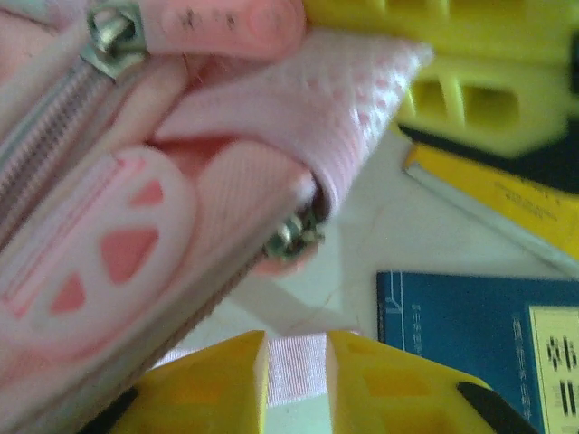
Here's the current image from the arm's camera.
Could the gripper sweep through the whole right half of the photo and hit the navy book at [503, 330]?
yes
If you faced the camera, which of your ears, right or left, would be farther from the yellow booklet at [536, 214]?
right
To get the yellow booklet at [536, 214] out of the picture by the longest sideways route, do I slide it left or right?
left
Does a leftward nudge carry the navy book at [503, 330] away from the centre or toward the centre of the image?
toward the centre
